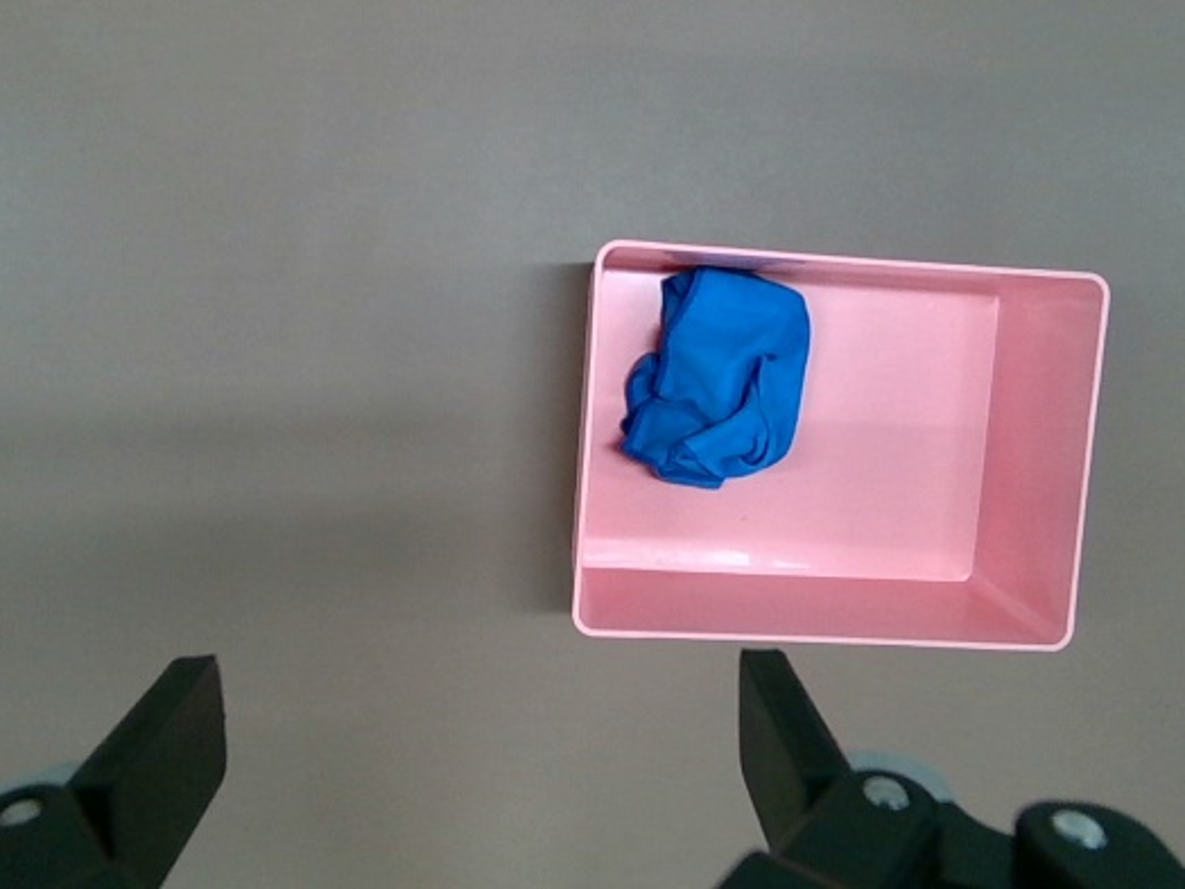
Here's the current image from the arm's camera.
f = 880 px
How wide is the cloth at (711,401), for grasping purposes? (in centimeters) Close to 11.7 cm.
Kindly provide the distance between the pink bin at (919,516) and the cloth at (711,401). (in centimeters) roughly 20.0 cm
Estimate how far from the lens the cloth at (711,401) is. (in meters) Its depth is about 0.587 m.
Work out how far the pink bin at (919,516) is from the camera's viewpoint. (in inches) Roughly 25.6 in from the viewpoint.
